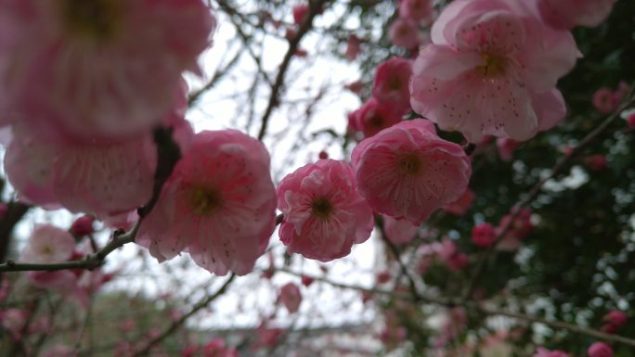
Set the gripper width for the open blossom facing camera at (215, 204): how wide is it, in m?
0.026 m.
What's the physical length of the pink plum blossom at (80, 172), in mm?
24 mm.
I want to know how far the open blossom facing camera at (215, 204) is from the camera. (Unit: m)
0.108 m.
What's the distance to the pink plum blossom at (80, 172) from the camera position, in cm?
9.2 cm.
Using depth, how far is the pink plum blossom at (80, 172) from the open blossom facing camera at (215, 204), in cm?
2.5 cm.
